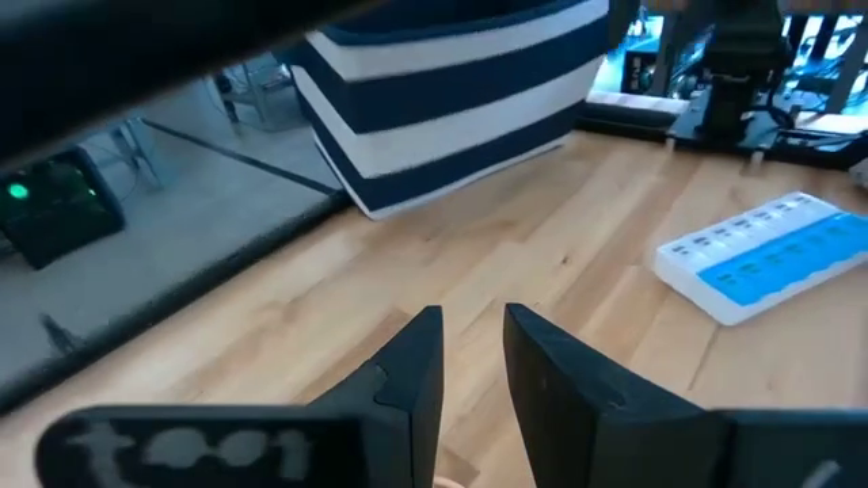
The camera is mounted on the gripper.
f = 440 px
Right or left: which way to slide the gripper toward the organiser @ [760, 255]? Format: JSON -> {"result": "right"}
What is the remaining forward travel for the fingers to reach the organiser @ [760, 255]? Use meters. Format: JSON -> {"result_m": 0.266}
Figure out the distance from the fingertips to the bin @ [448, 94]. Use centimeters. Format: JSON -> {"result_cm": 35.0}
